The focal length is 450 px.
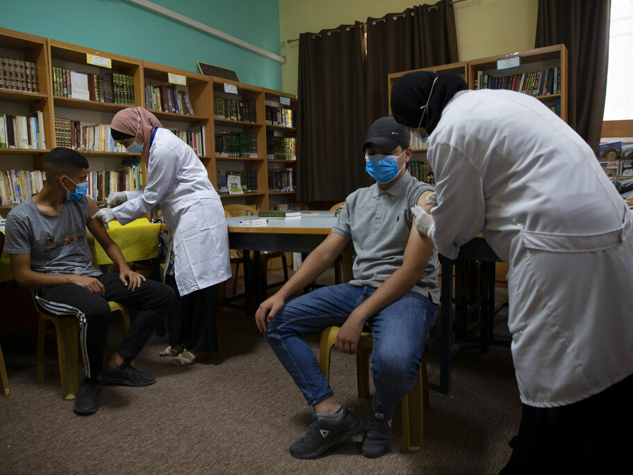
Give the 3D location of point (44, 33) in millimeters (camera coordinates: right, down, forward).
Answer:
(-1999, -1503, 3273)

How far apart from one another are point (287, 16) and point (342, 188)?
2.26 metres

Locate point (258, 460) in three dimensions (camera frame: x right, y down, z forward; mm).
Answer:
(-189, 728, 1473)

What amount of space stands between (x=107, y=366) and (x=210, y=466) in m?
0.91

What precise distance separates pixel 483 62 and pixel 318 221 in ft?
8.62

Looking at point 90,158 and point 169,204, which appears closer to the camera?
point 169,204

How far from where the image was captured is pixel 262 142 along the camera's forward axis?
4.85 meters

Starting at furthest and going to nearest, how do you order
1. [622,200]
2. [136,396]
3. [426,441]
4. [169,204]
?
[169,204] → [136,396] → [426,441] → [622,200]

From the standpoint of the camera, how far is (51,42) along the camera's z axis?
3000 millimetres

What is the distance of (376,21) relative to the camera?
479 cm

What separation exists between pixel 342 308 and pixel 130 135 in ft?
4.58

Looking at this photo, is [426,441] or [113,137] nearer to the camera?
[426,441]

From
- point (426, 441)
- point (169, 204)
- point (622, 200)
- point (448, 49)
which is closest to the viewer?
point (622, 200)

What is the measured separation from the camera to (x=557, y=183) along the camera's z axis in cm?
90

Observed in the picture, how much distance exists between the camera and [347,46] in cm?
496

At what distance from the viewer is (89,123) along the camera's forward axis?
3.48m

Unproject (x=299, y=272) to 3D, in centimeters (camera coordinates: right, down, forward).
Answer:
(-7, 14, 174)

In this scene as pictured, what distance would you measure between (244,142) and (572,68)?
3083 millimetres

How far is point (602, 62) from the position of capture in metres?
3.87

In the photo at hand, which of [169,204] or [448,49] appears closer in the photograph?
[169,204]

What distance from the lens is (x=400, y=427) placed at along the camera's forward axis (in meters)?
1.66

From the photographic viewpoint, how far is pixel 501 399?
187cm

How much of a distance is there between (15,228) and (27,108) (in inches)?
69.5
